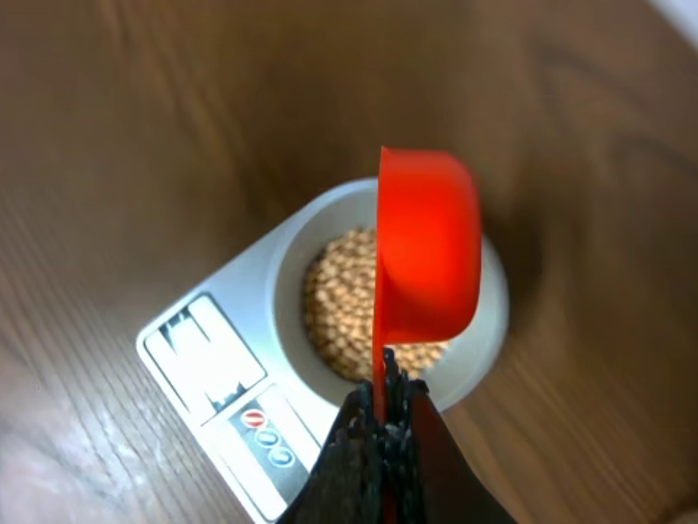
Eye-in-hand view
distance from point (103, 140) to point (345, 41) (inches): 7.5
depth to point (450, 42) (inches): 13.9
3D dist point (397, 47) to point (450, 42) (inches): 1.6
lens-to-point (397, 47) distance (inches): 13.9
point (345, 41) depth (inches): 13.9
